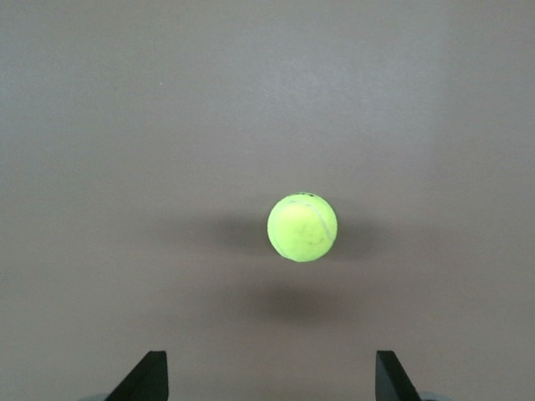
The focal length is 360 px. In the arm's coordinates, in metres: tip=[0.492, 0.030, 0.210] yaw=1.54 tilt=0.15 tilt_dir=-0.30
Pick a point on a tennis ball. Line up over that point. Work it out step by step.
Tennis ball: at (301, 219)
Going straight down, the gripper lands at: (290, 251)
Offset right in the picture ≈ 0.011 m
Offset up in the picture ≈ 0.030 m
Picture right, in the arm's axes = (cos(yaw), sin(yaw)) = (cos(1.54), sin(1.54)) = (0.031, 1.000)
Picture up, in the arm's axes = (-sin(yaw), cos(yaw)) = (-1.000, 0.031)
Move = offset right × picture right + offset up × picture up = 0.011 × (0.031, 1.000) + 0.030 × (-1.000, 0.031) = (-0.030, 0.012) m
New position = tip + move = (0.492, 0.030) + (-0.030, 0.012) = (0.462, 0.042) m
Distance to move = √((-0.030)² + 0.012²) = 0.032 m
Already lined up (within 0.02 m)? 0.032 ≥ 0.02, so no
